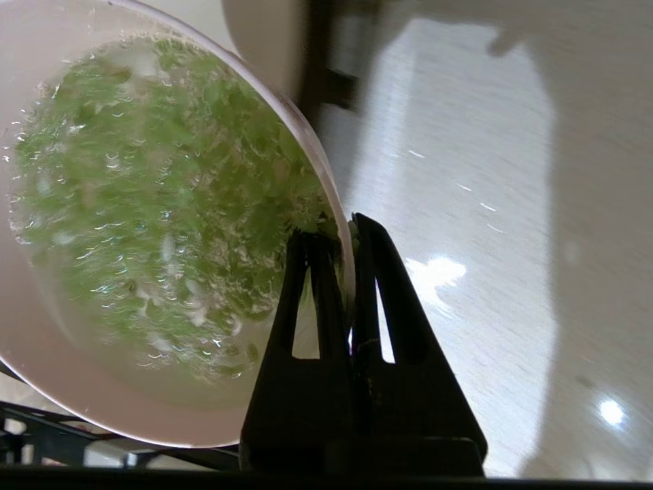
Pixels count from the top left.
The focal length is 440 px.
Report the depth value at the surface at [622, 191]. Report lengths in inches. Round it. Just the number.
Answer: 12
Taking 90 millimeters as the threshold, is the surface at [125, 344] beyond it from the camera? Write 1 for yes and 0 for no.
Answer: 1
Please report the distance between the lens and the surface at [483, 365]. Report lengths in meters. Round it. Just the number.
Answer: 0.38
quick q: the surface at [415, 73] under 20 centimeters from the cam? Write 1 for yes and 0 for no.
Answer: 0
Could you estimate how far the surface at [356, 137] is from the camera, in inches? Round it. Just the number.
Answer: 14
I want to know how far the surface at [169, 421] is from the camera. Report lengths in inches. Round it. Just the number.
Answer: 6
